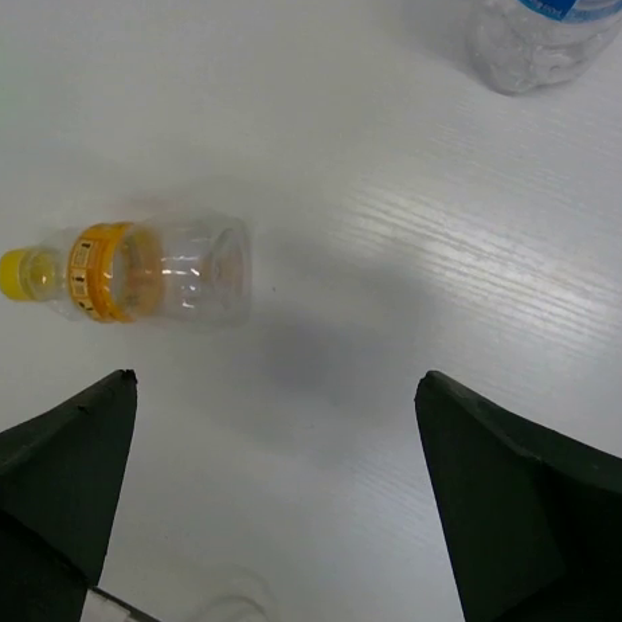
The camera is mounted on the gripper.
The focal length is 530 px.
(1) Project the fingertip-to-blue-labelled bottle located at <544, 31> vector onto the approach axis: how long is it?
Solution: approx. 14.8 centimeters
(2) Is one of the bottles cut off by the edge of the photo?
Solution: Yes, one is.
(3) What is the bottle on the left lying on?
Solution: It is lying on a white surface.
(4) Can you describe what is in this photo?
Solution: A clear plastic bottle with a yellow cap and an orange label lies on its side on a white surface. Part of another clear bottle, with a blue label, shows in the top right corner. Two dark gripper fingers reach in from the bottom left and bottom right.
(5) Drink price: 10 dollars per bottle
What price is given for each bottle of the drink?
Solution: 10 dollars
(6) How close are the fingertips to the yellow-capped bottle located at <135, 273>, distance-wise?
Solution: approx. 16.9 centimeters
